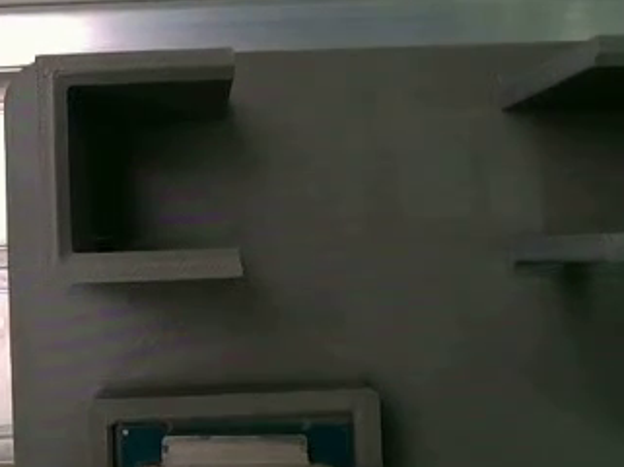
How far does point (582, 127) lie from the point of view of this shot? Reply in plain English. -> The camera is separated from point (582, 127) by 177 millimetres.
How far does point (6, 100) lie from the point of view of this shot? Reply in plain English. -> The camera is separated from point (6, 100) by 159 millimetres.
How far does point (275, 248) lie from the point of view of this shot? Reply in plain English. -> The camera is separated from point (275, 248) by 166 millimetres.
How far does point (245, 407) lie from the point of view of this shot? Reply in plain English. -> The camera is separated from point (245, 407) by 154 millimetres.
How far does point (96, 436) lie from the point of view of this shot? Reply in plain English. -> The camera is separated from point (96, 436) by 147 millimetres.
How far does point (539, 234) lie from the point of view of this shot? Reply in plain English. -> The camera is separated from point (539, 234) by 173 millimetres.
